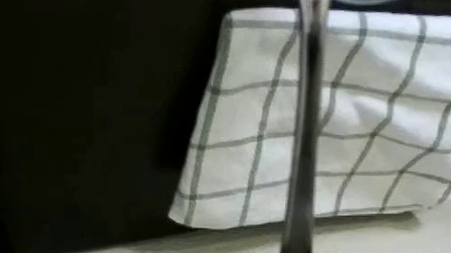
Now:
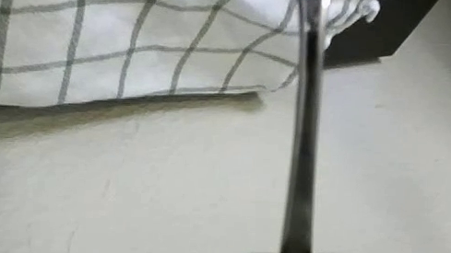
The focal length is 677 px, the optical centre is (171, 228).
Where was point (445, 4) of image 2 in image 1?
out of view
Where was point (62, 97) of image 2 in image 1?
[242, 219]
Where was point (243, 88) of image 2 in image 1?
[400, 208]
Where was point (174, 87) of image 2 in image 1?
[338, 209]
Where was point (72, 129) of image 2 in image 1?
[247, 251]
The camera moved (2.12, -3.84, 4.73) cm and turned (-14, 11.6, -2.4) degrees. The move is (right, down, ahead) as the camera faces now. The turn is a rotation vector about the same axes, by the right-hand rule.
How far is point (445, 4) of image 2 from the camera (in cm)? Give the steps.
Same point in image 1: out of view, so can't triangulate
Depth by eye ≈ 59.0 cm
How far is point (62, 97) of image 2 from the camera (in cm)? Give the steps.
Same point in image 1: (242, 219)
Lens distortion: small
With the camera's turn undone = (242, 219) rotated by (14, -11.6, 2.4) degrees = (108, 49)
Disparity in y = 49 − 97 = -48 px
Pixels from centre = 49 − 228 = -179 px
Depth = (focal length × move down − pixels from centre × move ahead) / disparity = (677 × (-3.84) − (-179) × 4.73) / (-48) = (-2599.68 − (-846.67)) / (-48) = -1753.01 / (-48) = 36.5 cm
